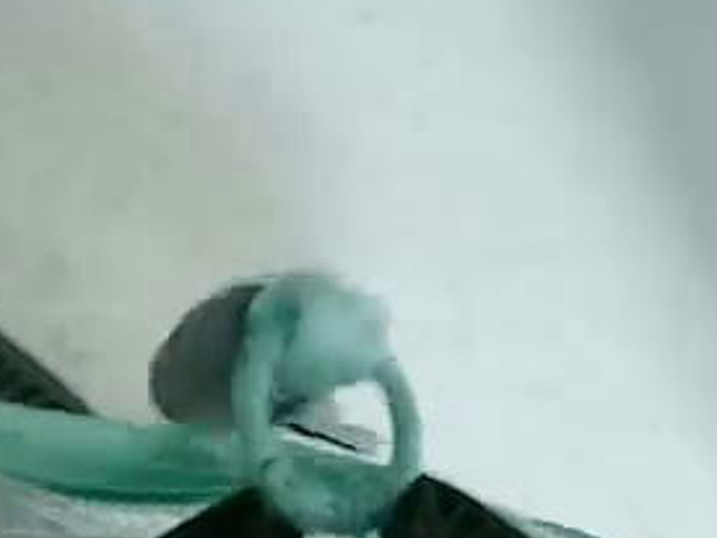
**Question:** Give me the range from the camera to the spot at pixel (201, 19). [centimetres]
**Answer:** 36.2 cm

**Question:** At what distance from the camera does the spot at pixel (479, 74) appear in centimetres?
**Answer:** 40.2 cm

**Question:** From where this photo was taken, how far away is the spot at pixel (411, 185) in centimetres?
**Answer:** 38.3 cm

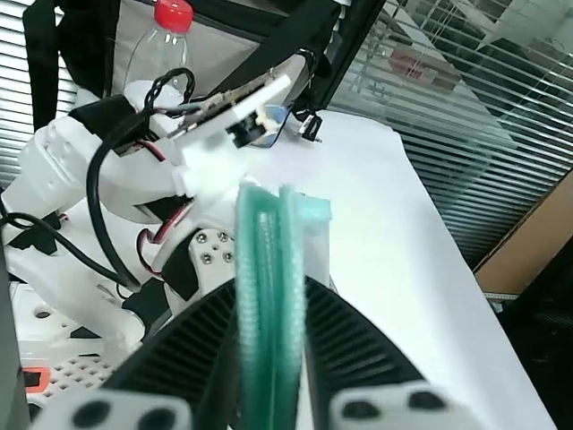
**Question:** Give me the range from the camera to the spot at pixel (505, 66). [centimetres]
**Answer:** 92.3 cm

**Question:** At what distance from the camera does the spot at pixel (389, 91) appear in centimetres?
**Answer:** 91.0 cm

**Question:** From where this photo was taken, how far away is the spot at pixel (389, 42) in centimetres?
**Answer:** 82.8 cm

